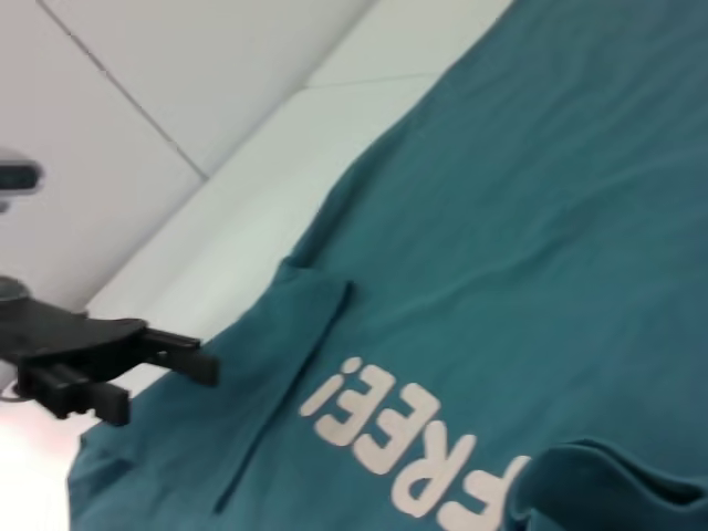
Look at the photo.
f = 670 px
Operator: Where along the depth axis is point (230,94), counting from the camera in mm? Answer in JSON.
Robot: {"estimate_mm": 877}
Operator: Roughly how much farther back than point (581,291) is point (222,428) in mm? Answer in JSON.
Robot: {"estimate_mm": 102}
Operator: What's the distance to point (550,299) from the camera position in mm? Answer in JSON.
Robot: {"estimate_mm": 370}
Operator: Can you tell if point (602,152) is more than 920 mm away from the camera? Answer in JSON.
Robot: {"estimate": false}
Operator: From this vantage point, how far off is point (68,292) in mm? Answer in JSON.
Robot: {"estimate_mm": 823}
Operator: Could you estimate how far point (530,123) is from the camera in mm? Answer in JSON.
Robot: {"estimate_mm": 505}
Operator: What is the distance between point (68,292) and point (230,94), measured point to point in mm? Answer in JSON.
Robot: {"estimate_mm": 321}
